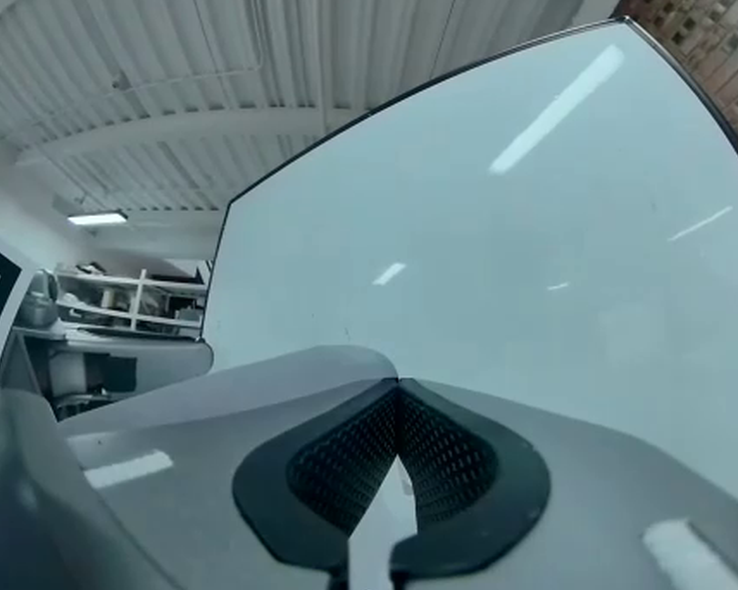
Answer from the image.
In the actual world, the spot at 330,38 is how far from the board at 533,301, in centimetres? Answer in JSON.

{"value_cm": 180.3}

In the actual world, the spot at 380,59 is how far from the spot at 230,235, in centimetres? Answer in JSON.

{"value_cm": 147.4}

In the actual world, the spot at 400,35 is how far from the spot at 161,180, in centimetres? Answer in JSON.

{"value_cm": 288.7}

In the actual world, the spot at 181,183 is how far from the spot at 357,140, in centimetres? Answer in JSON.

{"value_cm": 305.8}

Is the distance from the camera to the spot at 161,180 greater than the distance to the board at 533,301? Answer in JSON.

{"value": true}

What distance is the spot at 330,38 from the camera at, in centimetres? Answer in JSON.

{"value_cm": 111.3}

